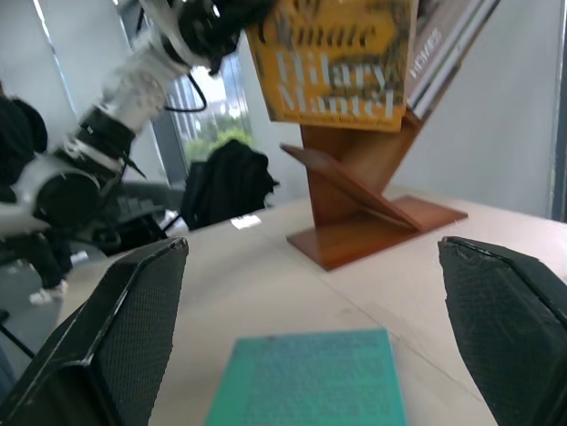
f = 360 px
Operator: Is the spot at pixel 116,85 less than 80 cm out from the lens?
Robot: Yes
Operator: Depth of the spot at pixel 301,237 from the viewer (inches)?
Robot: The spot at pixel 301,237 sits about 24.9 in away.
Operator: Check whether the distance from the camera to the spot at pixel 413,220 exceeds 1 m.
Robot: No
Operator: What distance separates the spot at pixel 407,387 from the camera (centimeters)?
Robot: I'd estimate 30.5 cm.
